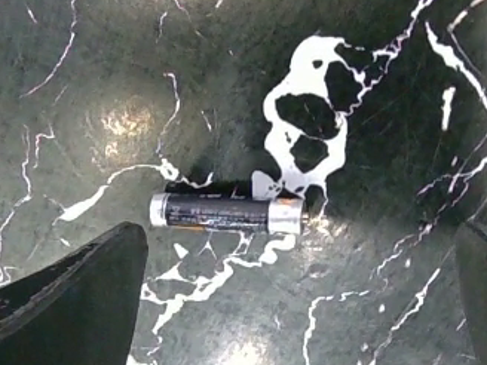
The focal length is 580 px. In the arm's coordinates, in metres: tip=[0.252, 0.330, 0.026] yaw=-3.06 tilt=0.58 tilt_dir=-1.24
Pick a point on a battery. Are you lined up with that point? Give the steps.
Battery: pixel (172, 209)
Going straight down, the gripper lands at: (308, 224)
Offset right in the image: about -0.036 m
Offset up in the image: about 0.004 m
Image right, in the arm's axes = (cos(yaw), sin(yaw)) = (cos(-3.06), sin(-3.06)) = (-0.997, -0.082)
Image up, in the arm's axes = (-sin(yaw), cos(yaw)) = (0.082, -0.997)
Move = offset right * image right + offset up * image up = -0.036 * (-0.997, -0.082) + 0.004 * (0.082, -0.997) = (0.036, -0.001) m
Target = tip + move = (0.252, 0.330) + (0.036, -0.001) = (0.288, 0.329) m
Length of the move = sqrt(0.036^2 + (-0.001)^2) = 0.036 m
Lined up (within 0.02 m)? 0.036 >= 0.02, so no
